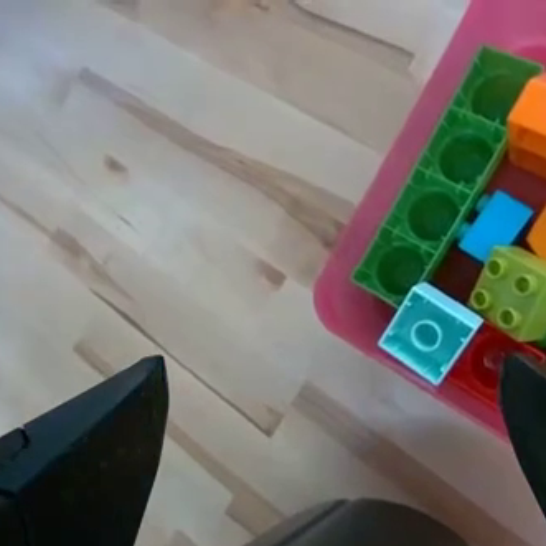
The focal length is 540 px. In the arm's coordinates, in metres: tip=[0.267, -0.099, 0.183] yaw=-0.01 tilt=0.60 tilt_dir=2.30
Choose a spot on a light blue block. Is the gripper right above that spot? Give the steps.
Light blue block: at (433, 327)
Where the gripper would land: (447, 358)
Gap right in the picture ≈ -0.006 m
Gap up in the picture ≈ 0.013 m
Picture right, in the arm's axes = (cos(yaw), sin(yaw)) = (cos(-0.01), sin(-0.01)) = (1.000, -0.010)
Picture up, in the arm's axes = (-sin(yaw), cos(yaw)) = (0.010, 1.000)
Move = gap right · picture right + gap up · picture up = -0.006 · (1.000, -0.010) + 0.013 · (0.010, 1.000) = (-0.006, 0.013) m
Goal = tip + move = (0.267, -0.099) + (-0.006, 0.013) = (0.261, -0.086) m
Length of the move = √((-0.006)² + 0.013²) = 0.014 m
Lined up (within 0.02 m)? 0.014 < 0.02, so yes
